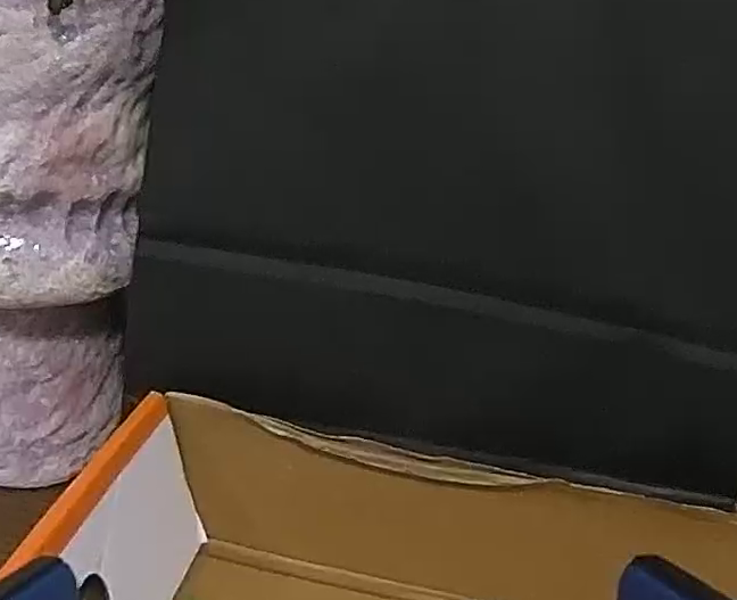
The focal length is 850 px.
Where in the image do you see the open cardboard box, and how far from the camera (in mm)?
[538, 536], 309 mm

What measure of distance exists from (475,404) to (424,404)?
0.063 ft

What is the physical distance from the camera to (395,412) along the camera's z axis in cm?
32.0

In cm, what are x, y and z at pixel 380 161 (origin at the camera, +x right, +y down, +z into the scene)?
(0.4, -4.8, 29.3)

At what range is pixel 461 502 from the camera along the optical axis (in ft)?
1.014

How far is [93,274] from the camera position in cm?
31.6

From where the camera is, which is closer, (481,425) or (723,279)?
(723,279)

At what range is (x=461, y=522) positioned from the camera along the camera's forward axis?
1.022 feet

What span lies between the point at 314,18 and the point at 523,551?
210mm

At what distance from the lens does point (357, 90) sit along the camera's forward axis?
0.286 m

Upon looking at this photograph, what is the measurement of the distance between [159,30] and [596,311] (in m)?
0.193

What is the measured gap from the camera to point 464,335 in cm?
30.9

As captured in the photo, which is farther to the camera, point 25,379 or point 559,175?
point 25,379

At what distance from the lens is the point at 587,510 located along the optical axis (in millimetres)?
302

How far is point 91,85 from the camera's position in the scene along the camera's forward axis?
29.5 centimetres

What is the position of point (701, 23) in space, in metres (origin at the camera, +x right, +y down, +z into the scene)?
(0.113, -0.096, 0.264)

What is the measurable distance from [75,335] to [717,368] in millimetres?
258
